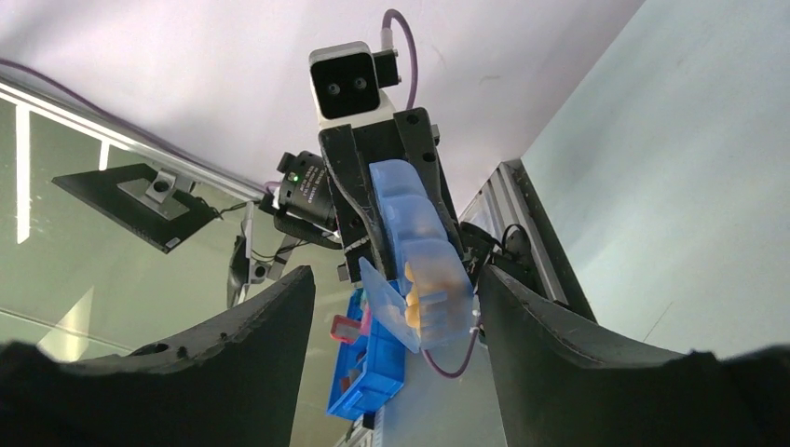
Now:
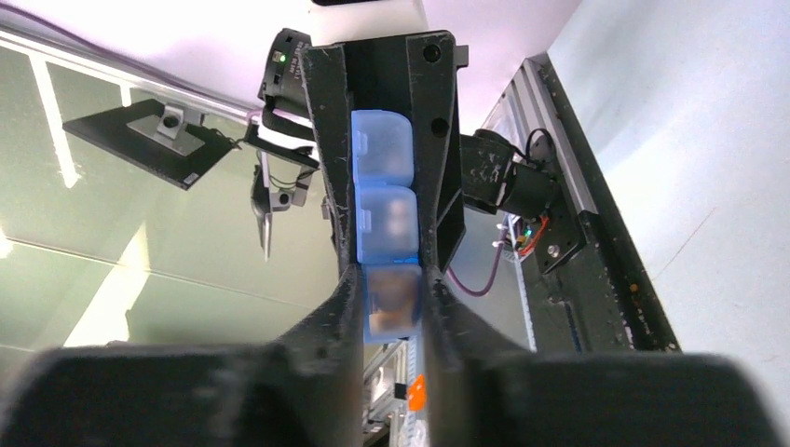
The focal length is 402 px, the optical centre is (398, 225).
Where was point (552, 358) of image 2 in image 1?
on the gripper
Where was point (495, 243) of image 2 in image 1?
[470, 329]
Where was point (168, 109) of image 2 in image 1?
[161, 174]
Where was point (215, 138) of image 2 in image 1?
[200, 206]
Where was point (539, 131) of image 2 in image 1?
[515, 226]
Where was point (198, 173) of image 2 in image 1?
[180, 238]
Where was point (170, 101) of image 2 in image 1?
[164, 167]
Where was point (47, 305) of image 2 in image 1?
out of view
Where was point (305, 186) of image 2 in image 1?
[283, 261]
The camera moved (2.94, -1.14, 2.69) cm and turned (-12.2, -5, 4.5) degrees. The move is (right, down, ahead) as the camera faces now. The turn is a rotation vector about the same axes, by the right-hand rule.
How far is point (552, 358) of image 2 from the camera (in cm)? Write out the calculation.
In image 1: it moves with the camera, so can't triangulate
Depth by eye ≈ 3.4 cm
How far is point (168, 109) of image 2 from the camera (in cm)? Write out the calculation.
In image 1: (161, 174)
Lens distortion: small
Corrected for the turn = (161, 174) rotated by (12.2, 5, -4.5) degrees = (190, 106)
Disparity in x = 190 - 168 = 22 px
Pixels from centre = 190 - 398 = -208 px
Depth = (focal length * move right - pixels from centre * move ahead) / disparity = (402 * 2.94 - (-208) * 2.69) / 22 = (1181.88 - (-559.52)) / 22 = 1741.4 / 22 = 79.2 cm
